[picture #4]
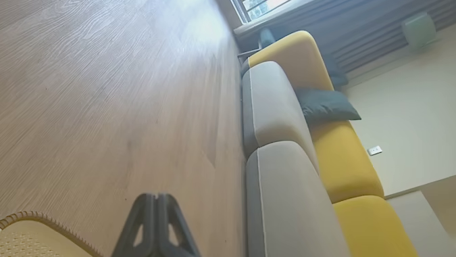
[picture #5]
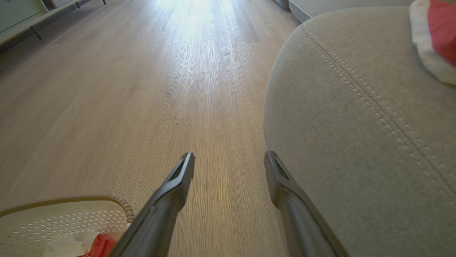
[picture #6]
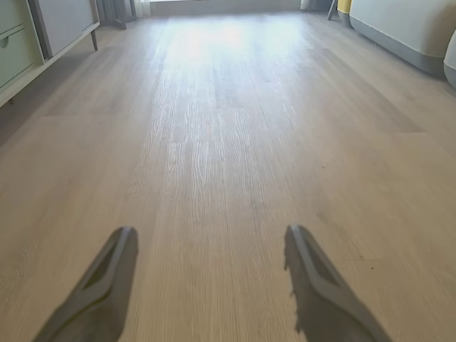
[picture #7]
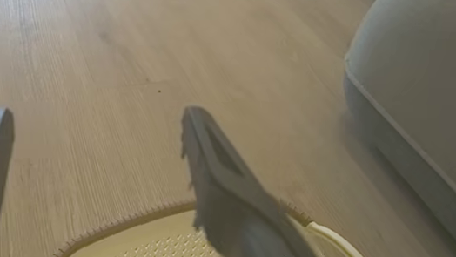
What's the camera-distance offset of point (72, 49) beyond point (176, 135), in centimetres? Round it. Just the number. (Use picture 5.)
56
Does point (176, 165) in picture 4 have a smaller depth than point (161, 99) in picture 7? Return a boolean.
false
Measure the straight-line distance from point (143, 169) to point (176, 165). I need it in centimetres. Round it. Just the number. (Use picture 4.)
23
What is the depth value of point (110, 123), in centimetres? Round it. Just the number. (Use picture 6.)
149
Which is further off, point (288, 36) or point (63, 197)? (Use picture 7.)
point (288, 36)
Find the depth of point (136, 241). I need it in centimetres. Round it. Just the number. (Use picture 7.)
46
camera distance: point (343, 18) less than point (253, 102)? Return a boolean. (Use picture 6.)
false
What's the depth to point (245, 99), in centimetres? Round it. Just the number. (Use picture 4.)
261
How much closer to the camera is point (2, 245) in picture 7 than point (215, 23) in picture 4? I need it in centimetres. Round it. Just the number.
251
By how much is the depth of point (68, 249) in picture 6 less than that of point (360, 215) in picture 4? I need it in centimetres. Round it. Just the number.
118
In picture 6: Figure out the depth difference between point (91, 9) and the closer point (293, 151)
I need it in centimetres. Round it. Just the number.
102
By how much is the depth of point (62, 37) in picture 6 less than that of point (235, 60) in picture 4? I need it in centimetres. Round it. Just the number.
139
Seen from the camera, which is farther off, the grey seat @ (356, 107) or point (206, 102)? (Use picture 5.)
point (206, 102)
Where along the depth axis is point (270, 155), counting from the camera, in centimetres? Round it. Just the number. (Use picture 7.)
75
